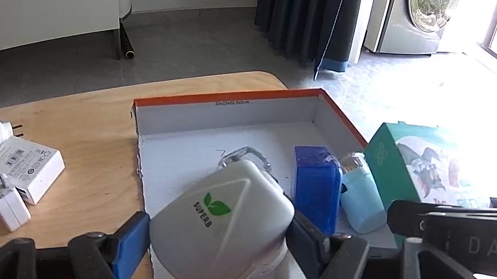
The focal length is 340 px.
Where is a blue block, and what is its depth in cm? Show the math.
Location: (314, 187)
Endpoints: (293, 189), (341, 191)
Size in pixels = sqrt((341 - 293)^2 + (191 - 189)^2) = 48 px
True size ≈ 3.5 cm
Depth = focal length * true size / size in pixels = 340 * 3.5 / 48 = 24.8 cm
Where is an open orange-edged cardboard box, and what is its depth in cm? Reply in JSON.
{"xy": [229, 124], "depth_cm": 40.1}
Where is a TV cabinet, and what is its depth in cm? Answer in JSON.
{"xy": [41, 12], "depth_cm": 99.1}
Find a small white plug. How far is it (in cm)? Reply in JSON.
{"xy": [6, 207], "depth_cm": 25.1}
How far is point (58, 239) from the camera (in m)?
0.273
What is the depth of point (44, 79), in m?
1.218
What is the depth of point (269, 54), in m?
1.496
